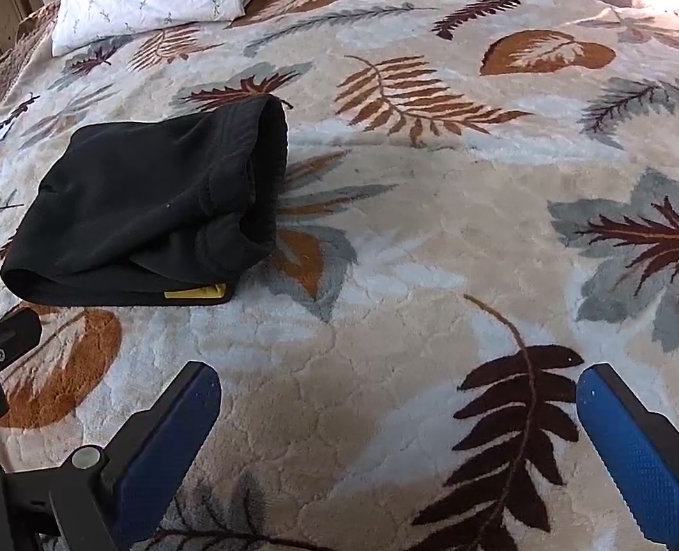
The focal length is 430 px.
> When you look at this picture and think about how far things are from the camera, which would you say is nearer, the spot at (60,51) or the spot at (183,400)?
The spot at (183,400) is closer to the camera.
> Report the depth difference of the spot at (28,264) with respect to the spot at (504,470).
The gap is 6.5 cm.
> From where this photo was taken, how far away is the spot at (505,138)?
I'd say 28.6 cm.
